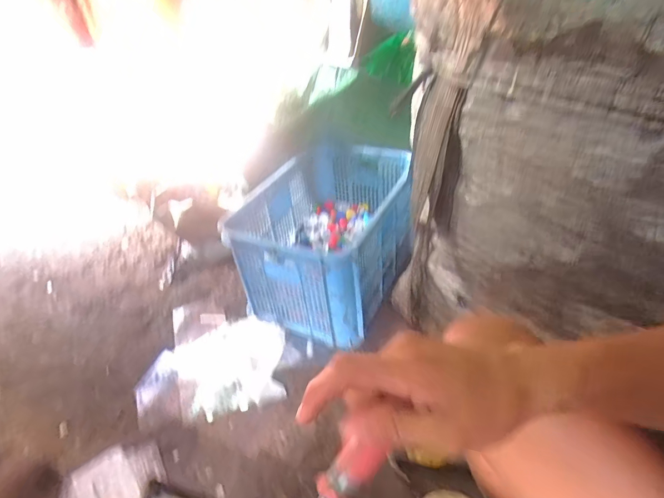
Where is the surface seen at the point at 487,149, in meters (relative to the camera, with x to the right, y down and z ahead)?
(0.222, -0.142, 0.572)

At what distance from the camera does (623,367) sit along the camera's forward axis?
0.29 meters

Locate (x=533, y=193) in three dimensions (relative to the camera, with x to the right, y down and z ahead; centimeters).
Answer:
(26.5, -7.3, 52.4)

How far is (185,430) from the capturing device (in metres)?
0.85

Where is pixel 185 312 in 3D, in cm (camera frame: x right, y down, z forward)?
(-41.6, 17.9, 113.0)

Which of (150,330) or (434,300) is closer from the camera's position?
(434,300)

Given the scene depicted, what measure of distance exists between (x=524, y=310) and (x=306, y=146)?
0.88 meters

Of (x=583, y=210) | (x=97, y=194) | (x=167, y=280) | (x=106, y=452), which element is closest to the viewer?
(x=583, y=210)

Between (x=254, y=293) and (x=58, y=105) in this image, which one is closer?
(x=254, y=293)

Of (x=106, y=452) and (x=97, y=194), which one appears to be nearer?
(x=106, y=452)

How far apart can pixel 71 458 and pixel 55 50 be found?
207.1 cm

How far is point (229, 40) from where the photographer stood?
1.81m

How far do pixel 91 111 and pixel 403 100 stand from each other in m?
2.12

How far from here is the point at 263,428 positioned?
0.86 metres

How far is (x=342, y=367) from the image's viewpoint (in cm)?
24.2

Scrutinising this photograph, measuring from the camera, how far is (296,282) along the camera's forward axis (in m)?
0.92

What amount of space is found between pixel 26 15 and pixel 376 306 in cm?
214.0

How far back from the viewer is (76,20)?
1.91 meters

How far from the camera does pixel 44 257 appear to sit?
1.31 m

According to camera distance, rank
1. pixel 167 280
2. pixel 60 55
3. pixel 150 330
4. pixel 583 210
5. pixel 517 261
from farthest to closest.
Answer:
pixel 60 55
pixel 167 280
pixel 150 330
pixel 517 261
pixel 583 210

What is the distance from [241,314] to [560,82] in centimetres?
89.9

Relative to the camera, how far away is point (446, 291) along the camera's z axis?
31.74 inches

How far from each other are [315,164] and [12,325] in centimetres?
96.9
